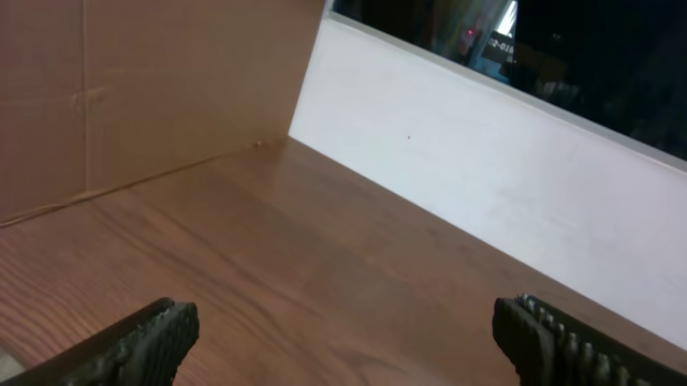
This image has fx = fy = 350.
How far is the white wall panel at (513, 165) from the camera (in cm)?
86.7
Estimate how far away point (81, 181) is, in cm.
55.7
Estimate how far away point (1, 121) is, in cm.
42.7
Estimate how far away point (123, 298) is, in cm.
45.7
